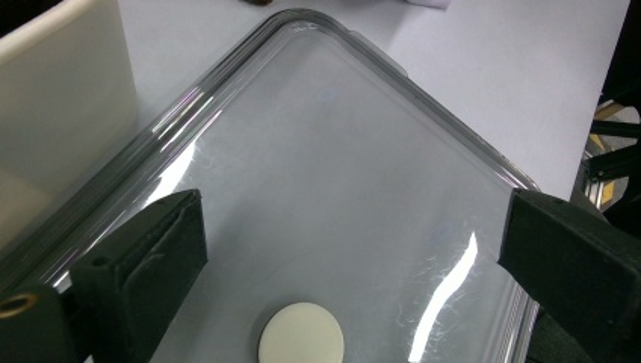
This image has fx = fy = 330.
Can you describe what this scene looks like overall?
A clear, rectangular tray or lid with rounded corners lies on a pale surface, with a round cream-coloured object near the bottom of the view. Two dark gripper fingers reach in from the left and right, and part of an off-white container is at the upper left. Bright reflections show on the clear plastic or glass.
Give me the direct distance from the small cream disc near x=301, y=333 to pixel x=286, y=325. I need it in centimetres. Digits only.
0.7
How far away from the viewer does the small cream disc near x=301, y=333 sit in centimetres? Digits only.
13.2
the depth at pixel x=333, y=86 in centimetres? Digits only.
17.6
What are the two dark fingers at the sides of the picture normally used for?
They are normally used for gripping and holding objects.
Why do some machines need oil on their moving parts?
Oil reduces friction, so the parts move smoothly and wear down more slowly.
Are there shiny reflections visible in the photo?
Yes, bright streaks of light are reflected in the clear surface.
